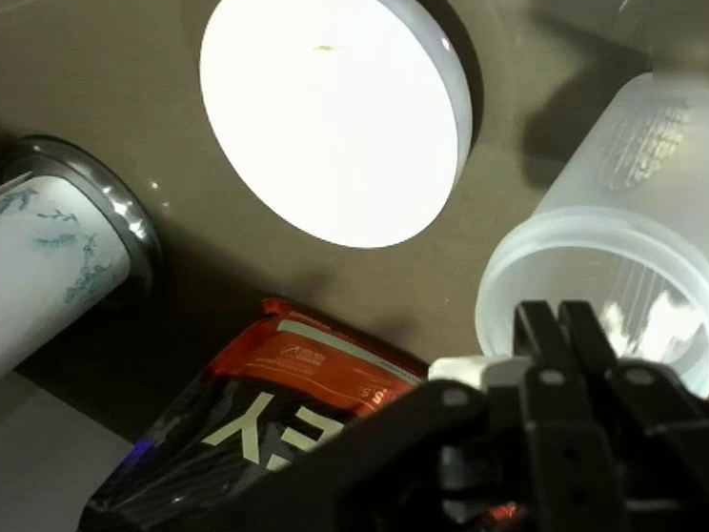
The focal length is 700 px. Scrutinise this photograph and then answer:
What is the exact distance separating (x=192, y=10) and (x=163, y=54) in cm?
5.2

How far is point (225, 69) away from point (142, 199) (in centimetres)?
25.5

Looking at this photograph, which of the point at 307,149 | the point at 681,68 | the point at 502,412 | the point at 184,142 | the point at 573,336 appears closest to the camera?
the point at 502,412

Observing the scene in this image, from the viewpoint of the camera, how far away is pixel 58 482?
0.65m

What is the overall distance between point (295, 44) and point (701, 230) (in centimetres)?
23.8

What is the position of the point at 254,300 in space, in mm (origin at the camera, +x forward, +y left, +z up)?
(642, 88, -32)

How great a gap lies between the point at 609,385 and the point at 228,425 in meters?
0.42

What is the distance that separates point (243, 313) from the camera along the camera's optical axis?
66.1 cm

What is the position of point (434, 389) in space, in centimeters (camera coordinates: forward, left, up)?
(11.9, -1.4, -2.1)

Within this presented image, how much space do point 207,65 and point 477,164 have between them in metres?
0.17

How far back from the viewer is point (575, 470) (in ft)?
0.30

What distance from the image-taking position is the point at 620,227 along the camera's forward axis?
222 millimetres

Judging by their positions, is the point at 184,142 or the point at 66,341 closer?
the point at 184,142

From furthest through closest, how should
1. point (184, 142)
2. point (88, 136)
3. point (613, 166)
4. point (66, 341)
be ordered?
point (66, 341) > point (88, 136) > point (184, 142) > point (613, 166)

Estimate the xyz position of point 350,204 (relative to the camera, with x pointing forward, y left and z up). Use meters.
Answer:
(0.427, 0.002, 0.037)

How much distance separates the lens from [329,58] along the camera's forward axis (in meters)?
0.38

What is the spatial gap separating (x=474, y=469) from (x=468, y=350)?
43.1 centimetres

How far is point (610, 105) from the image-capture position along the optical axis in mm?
360

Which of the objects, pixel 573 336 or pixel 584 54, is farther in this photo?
pixel 584 54

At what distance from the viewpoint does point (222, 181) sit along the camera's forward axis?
0.57m

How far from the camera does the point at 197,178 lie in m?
0.58

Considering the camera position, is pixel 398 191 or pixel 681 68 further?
pixel 398 191

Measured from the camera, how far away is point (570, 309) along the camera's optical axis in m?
0.16
